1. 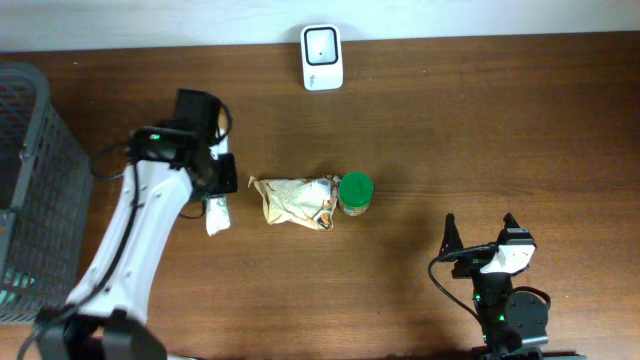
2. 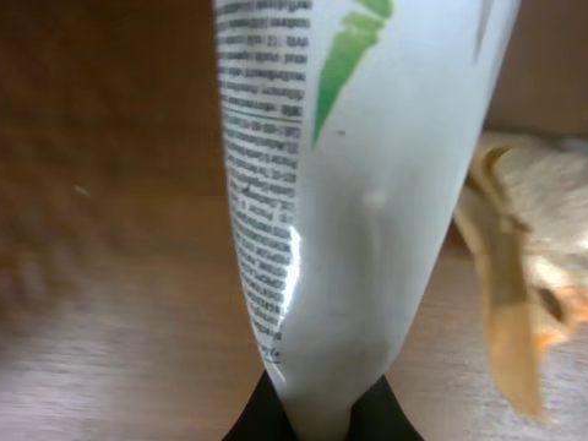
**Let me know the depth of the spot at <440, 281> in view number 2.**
about 25.8 centimeters

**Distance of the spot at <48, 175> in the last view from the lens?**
about 26.8 centimeters

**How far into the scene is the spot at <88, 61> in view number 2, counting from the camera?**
about 25.3 centimeters

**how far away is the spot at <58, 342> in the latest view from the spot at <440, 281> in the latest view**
about 26.6 centimeters

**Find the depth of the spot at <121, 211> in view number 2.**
about 26.8 centimeters

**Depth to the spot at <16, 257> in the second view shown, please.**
about 27.9 centimeters

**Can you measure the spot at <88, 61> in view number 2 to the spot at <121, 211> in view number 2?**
about 9.3 centimeters

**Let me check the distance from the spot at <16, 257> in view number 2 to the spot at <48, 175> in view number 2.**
about 6.1 centimeters

